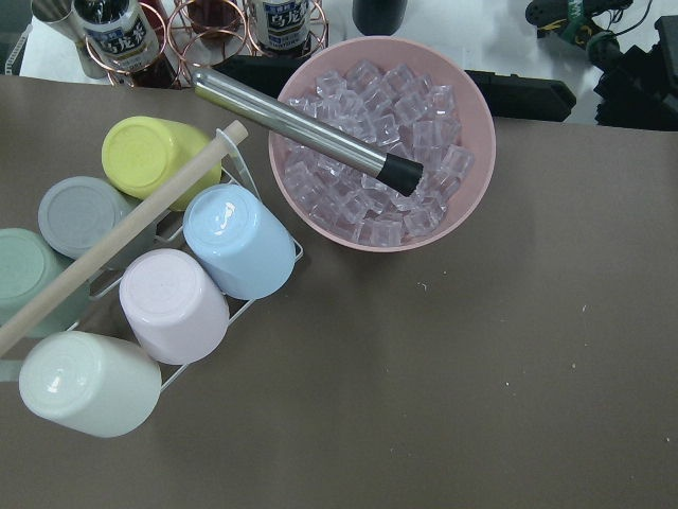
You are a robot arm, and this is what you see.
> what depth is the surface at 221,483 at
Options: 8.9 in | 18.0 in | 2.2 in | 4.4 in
18.0 in
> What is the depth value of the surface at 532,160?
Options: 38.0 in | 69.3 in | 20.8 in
20.8 in
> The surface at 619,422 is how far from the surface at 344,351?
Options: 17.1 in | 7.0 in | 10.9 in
10.9 in
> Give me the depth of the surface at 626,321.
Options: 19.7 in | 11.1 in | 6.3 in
19.7 in
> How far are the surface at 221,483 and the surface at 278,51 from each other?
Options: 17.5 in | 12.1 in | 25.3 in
17.5 in
